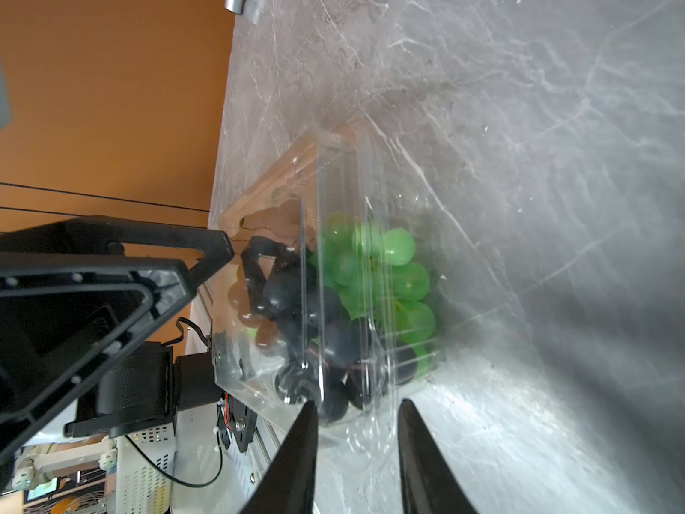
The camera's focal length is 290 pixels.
**Question:** Which one is less deep in the scene, pixel (92, 167) or pixel (497, 60)?
**Answer:** pixel (497, 60)

**Question:** Looking at this photo, what's the depth of pixel (436, 399) in millimetres?
**Answer:** 151 mm

**Question:** Distance to pixel (222, 263) exceeds distance to pixel (680, 473) by how much in millimetres?
**Answer:** 81 mm

**Question:** Is pixel (211, 214) farther from the camera than pixel (242, 466)?
**Answer:** yes

**Question:** How far is it from pixel (242, 466) over to pixel (222, 263) in millimetres?
**Answer:** 317 mm

